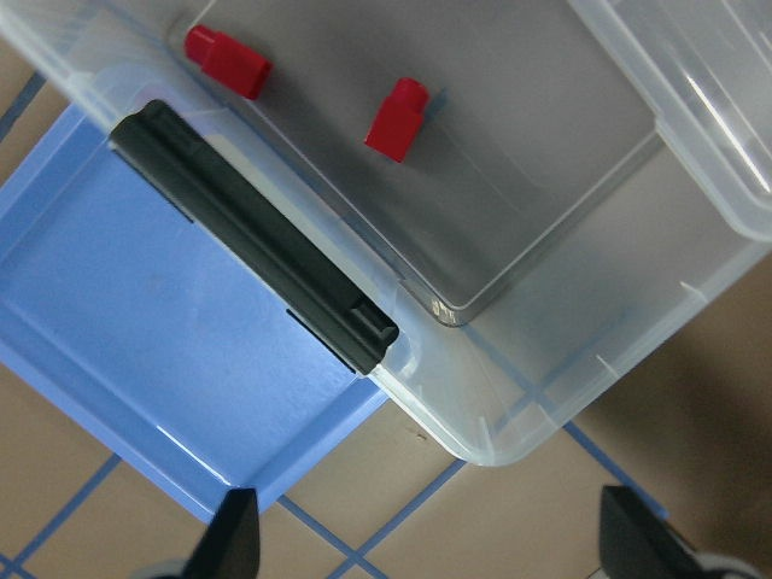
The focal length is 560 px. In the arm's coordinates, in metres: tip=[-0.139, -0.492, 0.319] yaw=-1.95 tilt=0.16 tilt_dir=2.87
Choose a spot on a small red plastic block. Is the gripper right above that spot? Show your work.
Small red plastic block: at (232, 63)
Going straight down, the gripper lands at: (397, 262)
Offset right in the picture ≈ -0.116 m
Offset up in the picture ≈ 0.153 m
Picture right, in the arm's axes = (cos(yaw), sin(yaw)) = (cos(-1.95), sin(-1.95)) = (-0.370, -0.929)
Picture up, in the arm's axes = (-sin(yaw), cos(yaw)) = (0.929, -0.370)
Move = offset right × picture right + offset up × picture up = -0.116 × (-0.370, -0.929) + 0.153 × (0.929, -0.370) = (0.185, 0.051) m
New position = tip + move = (-0.139, -0.492) + (0.185, 0.051) = (0.046, -0.441) m
Length of the move = √(0.185² + 0.051²) = 0.192 m
Lined up (within 0.02 m)? 0.192 ≥ 0.02, so no
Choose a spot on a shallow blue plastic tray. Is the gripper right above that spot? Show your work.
Shallow blue plastic tray: at (135, 322)
Going straight down, the gripper lands at: (397, 262)
Offset right in the picture ≈ -0.225 m
Offset up in the picture ≈ -0.050 m
Picture right, in the arm's axes = (cos(yaw), sin(yaw)) = (cos(-1.95), sin(-1.95)) = (-0.370, -0.929)
Picture up, in the arm's axes = (-sin(yaw), cos(yaw)) = (0.929, -0.370)
Move = offset right × picture right + offset up × picture up = -0.225 × (-0.370, -0.929) + (-0.050) × (0.929, -0.370) = (0.037, 0.228) m
New position = tip + move = (-0.139, -0.492) + (0.037, 0.228) = (-0.102, -0.264) m
Length of the move = √(0.037² + 0.228²) = 0.231 m
Lined up (within 0.02 m)? 0.231 ≥ 0.02, so no
